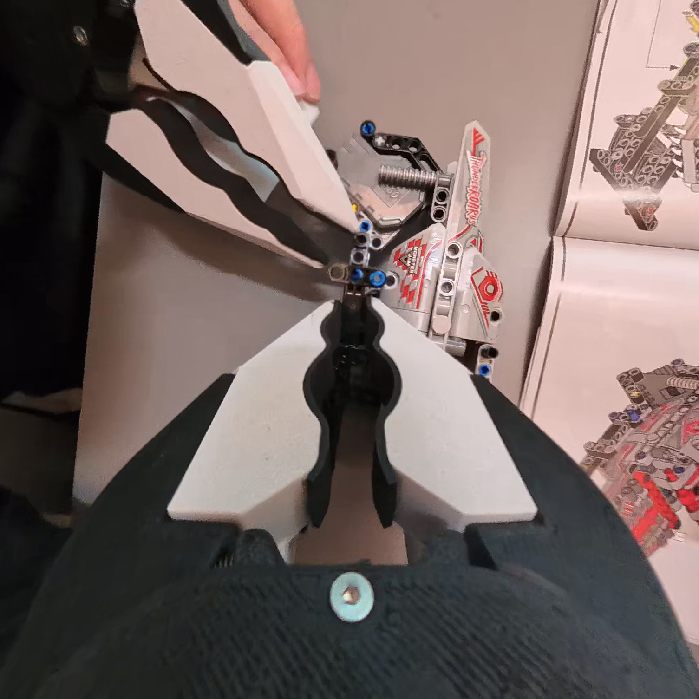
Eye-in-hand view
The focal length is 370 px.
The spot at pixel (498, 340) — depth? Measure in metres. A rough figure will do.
Roughly 0.21 m
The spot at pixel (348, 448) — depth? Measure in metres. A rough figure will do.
Roughly 0.23 m
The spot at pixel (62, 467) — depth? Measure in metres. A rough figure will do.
Roughly 0.36 m
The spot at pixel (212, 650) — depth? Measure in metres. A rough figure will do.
Roughly 0.05 m
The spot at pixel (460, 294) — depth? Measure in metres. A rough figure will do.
Roughly 0.15 m
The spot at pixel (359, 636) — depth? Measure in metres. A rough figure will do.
Roughly 0.05 m
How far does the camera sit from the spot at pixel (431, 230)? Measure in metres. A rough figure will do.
Roughly 0.16 m
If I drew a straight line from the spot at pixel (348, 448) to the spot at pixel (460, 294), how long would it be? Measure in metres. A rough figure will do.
Roughly 0.12 m
